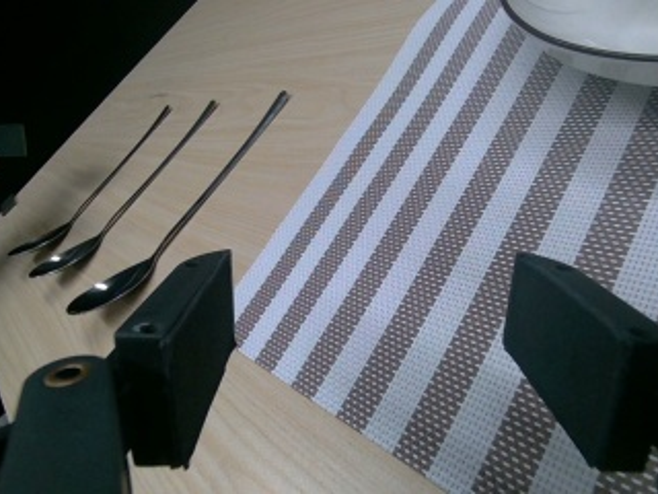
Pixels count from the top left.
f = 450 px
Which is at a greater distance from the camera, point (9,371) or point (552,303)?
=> point (9,371)
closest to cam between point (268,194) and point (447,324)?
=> point (447,324)
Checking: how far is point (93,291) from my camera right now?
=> around 24.2 cm
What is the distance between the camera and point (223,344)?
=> around 9.1 cm
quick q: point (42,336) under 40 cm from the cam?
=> yes
